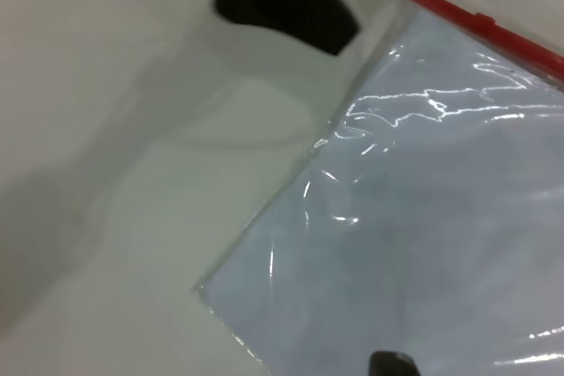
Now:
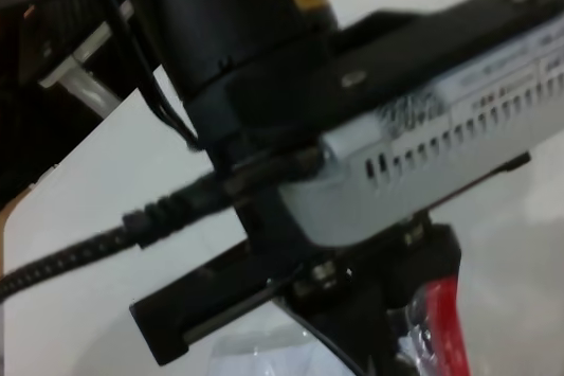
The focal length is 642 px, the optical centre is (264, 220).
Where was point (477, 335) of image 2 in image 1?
[283, 120]
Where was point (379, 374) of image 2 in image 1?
on the gripper
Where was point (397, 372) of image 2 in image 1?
on the gripper
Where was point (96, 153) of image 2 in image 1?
out of view
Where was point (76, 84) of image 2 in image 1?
out of view
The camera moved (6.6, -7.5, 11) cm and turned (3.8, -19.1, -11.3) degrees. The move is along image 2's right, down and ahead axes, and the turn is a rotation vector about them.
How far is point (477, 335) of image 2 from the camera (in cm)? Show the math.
Match in image 1: (283, 120)
Lens distortion: small
Without the rotation = (283, 120) rotated by (-3.8, 19.1, 11.3) degrees = (522, 186)
Shift in y = 186 - 335 = -149 px
Pixels from centre = 186 - 220 = -34 px
Depth = (focal length × move down - pixels from centre × move ahead) / shift = (642 × (-7.5) - (-34) × 11) / (-149) = (-4815 - (-374)) / (-149) = -4441 / (-149) = 29.8 cm
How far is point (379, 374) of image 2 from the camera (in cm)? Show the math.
Match in image 1: it moves with the camera, so can't triangulate
Estimated depth ≈ 11.2 cm
